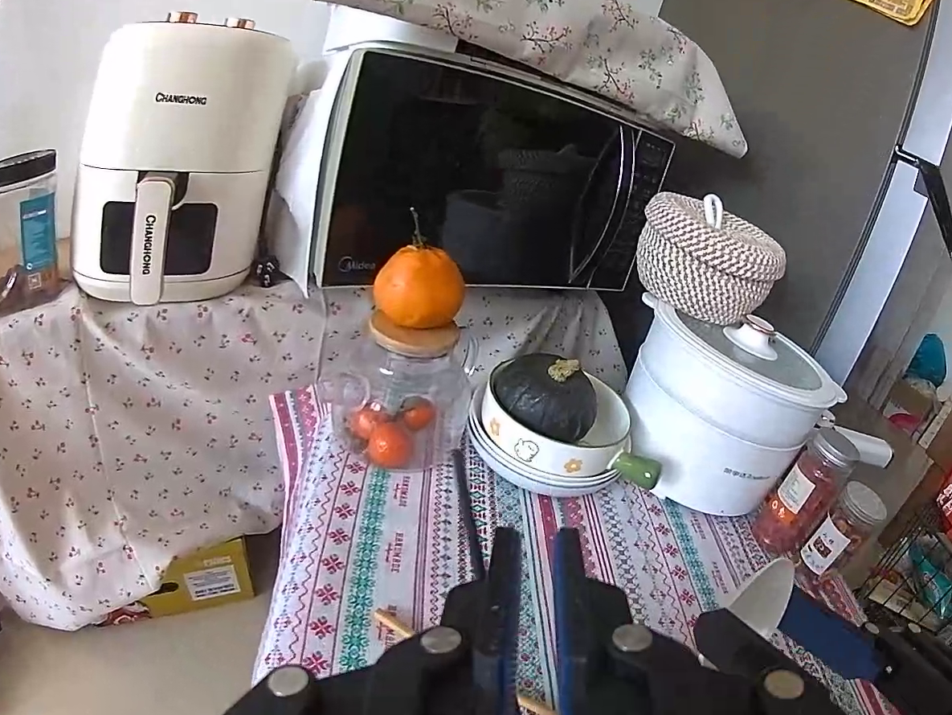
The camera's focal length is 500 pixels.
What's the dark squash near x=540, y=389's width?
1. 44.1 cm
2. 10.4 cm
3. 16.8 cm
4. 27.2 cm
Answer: 2
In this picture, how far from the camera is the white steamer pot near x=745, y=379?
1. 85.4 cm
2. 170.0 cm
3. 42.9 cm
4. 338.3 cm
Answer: 3
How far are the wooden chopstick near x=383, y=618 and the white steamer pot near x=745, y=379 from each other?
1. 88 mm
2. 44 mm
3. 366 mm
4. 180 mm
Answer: 3
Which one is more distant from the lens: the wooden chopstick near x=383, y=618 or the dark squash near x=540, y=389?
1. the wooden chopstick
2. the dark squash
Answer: 2
